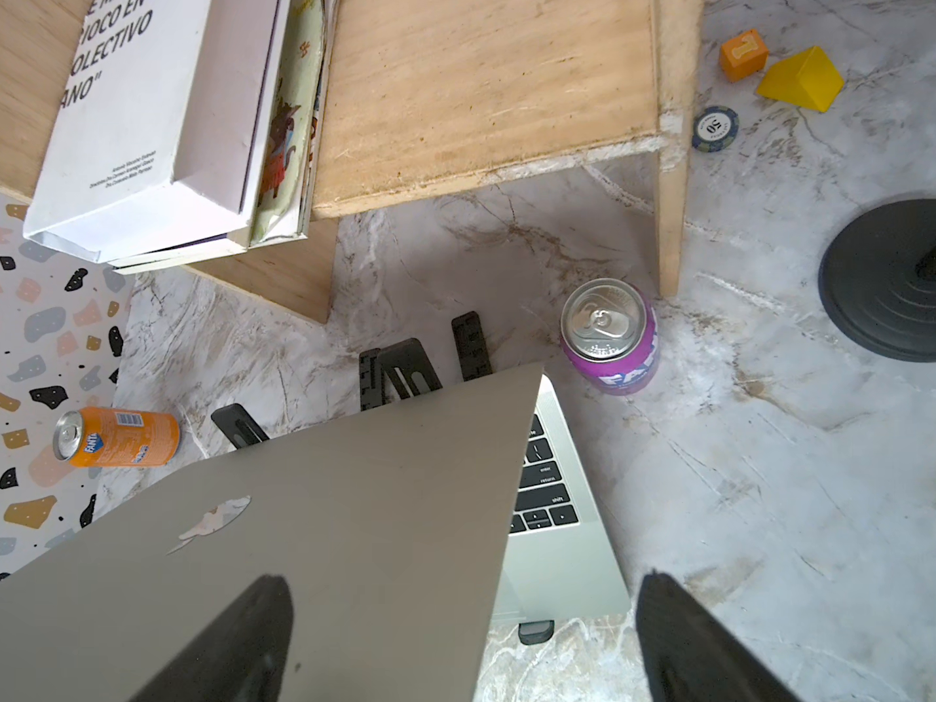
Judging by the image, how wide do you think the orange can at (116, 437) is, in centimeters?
About 6.6 cm

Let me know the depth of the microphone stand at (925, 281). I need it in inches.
About 11.9 in

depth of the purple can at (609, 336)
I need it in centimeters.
About 28.5 cm

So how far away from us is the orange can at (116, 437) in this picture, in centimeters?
About 51.7 cm

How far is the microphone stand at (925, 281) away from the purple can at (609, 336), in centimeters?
About 22.6 cm

